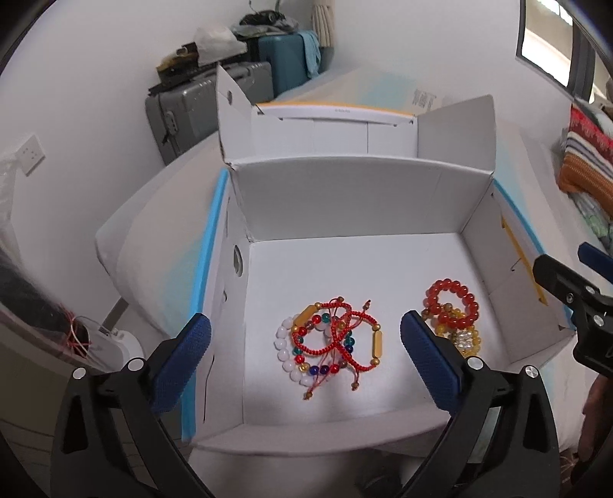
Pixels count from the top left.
> Out of the open white box @ x=345, y=192 and the box lid @ x=333, y=126, which one is the farther away?
box lid
> Out of point x=277, y=259 and point x=173, y=204, which one is the farther away?
point x=173, y=204
> Out of point x=292, y=271 and point x=409, y=134, which one is the farther away?
point x=409, y=134
> Out of point x=313, y=243 and point x=380, y=297, which one is the farther away?
point x=313, y=243
> Calculate the distance from the box lid @ x=333, y=126 to the open white box @ x=345, y=192. I need it in centimeters.
23.3
> Distance of point x=182, y=278 from the lens, in centimeters?
27.9
> How far off is point x=409, y=134 from point x=313, y=243, in centimeters?
33.5
